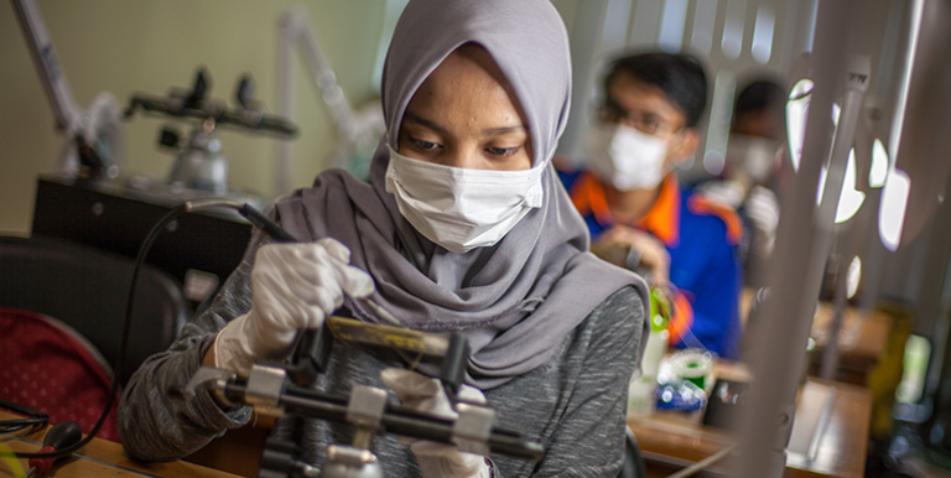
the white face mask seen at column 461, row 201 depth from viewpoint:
3 ft
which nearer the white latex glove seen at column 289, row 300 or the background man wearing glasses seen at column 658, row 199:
the white latex glove
